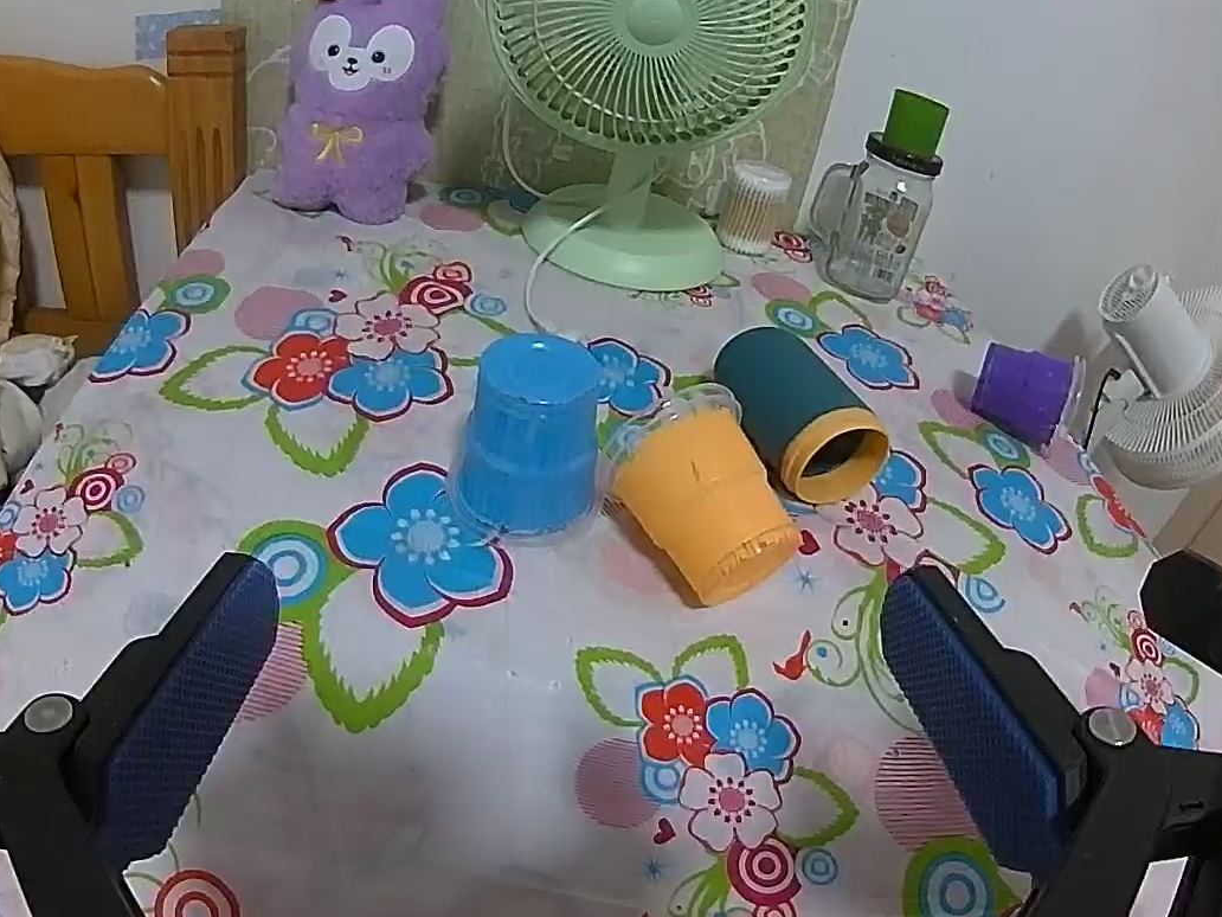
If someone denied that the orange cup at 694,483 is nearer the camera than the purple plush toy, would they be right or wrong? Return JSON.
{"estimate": "wrong"}
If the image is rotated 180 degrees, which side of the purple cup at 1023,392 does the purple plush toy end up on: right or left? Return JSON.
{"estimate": "right"}
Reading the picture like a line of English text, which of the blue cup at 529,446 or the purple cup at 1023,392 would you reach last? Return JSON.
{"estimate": "the purple cup"}
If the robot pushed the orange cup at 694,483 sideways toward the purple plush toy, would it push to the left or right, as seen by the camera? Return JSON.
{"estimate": "left"}
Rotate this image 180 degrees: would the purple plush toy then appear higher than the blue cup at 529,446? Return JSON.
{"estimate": "no"}
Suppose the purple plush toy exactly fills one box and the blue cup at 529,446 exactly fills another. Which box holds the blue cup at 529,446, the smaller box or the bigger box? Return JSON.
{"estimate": "the smaller box"}
